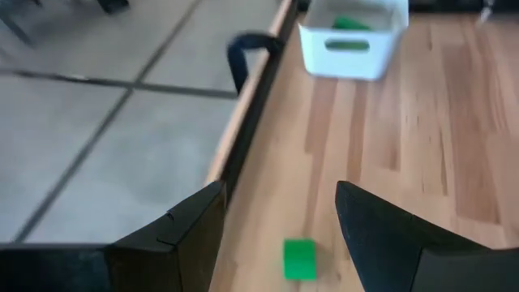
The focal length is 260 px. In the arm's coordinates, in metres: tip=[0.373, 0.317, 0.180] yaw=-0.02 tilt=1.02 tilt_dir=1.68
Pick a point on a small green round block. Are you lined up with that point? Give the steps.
Small green round block: pixel (300, 259)
Going straight down, the gripper lands at: (309, 281)
Gap right in the image ≈ -0.006 m
Gap up in the image ≈ 0.018 m
Image right, in the arm's axes = (cos(yaw), sin(yaw)) = (cos(-0.02), sin(-0.02)) = (1.000, -0.020)
Image up, in the arm's axes = (-sin(yaw), cos(yaw)) = (0.020, 1.000)
Move = gap right × image right + gap up × image up = -0.006 × (1.000, -0.020) + 0.018 × (0.020, 1.000) = (-0.006, 0.018) m
New position = tip + move = (0.373, 0.317) + (-0.006, 0.018) = (0.367, 0.335) m
Length of the move = √((-0.006)² + 0.018²) = 0.019 m
Lined up (within 0.02 m)? 0.019 < 0.02, so yes
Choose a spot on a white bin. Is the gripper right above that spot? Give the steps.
White bin: pixel (343, 63)
Going straight down, the gripper lands at: (309, 281)
Gap right in the image ≈ 0.079 m
Gap up in the image ≈ 0.277 m
Image right, in the arm's axes = (cos(yaw), sin(yaw)) = (cos(-0.02), sin(-0.02)) = (1.000, -0.020)
Image up, in the arm's axes = (-sin(yaw), cos(yaw)) = (0.020, 1.000)
Move = gap right × image right + gap up × image up = 0.079 × (1.000, -0.020) + 0.277 × (0.020, 1.000) = (0.085, 0.275) m
New position = tip + move = (0.373, 0.317) + (0.085, 0.275) = (0.458, 0.592) m
Length of the move = √(0.085² + 0.275²) = 0.288 m
Lined up (within 0.02 m)? 0.288 ≥ 0.02, so no
